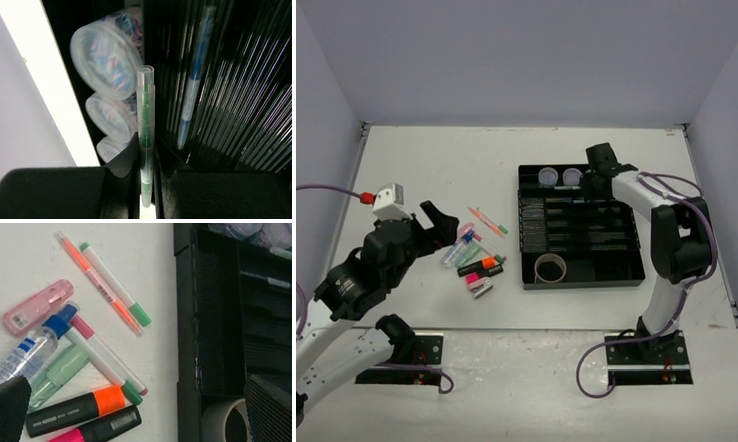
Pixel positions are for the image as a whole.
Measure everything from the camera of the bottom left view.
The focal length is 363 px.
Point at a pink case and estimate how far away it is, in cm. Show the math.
Pixel: (38, 307)
Endpoints: (6, 329), (73, 285)
Apparent size = sqrt((73 - 6)^2 + (329 - 285)^2) = 80 px
Actual size: about 8.6 cm
Distance = focal length * actual size / apparent size = 363 * 8.6 / 80 = 39.0 cm
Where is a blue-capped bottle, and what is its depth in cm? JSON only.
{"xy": [31, 354], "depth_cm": 34.6}
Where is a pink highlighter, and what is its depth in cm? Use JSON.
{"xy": [93, 436], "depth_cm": 37.1}
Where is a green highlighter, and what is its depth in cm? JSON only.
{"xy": [58, 375], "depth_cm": 37.2}
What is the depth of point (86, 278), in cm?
42.1
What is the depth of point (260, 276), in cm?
54.7
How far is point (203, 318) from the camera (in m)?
0.49
